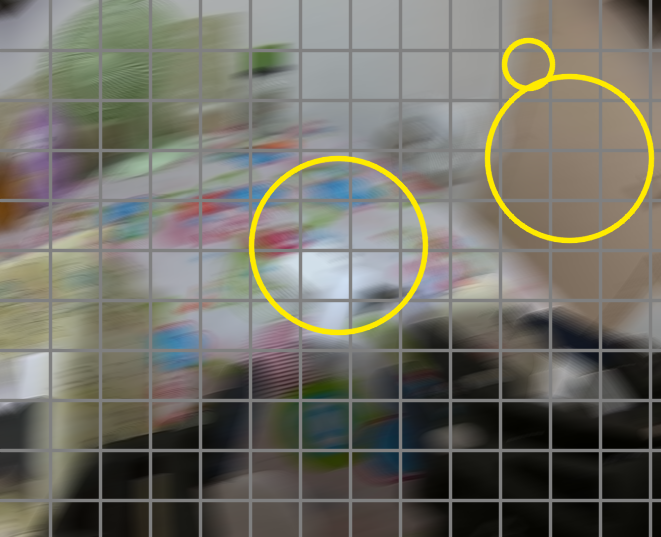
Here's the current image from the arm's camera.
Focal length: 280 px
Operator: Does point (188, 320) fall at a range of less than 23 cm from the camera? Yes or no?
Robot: yes
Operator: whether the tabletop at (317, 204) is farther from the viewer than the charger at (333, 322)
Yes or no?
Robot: yes
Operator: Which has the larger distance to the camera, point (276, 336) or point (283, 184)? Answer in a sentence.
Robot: The farther one is point (283, 184).
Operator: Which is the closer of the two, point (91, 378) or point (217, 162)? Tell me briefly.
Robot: Point (91, 378), I think.
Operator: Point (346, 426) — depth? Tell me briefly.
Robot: 14.5 cm.
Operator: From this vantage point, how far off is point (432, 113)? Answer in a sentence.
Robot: The depth is 60.0 cm.
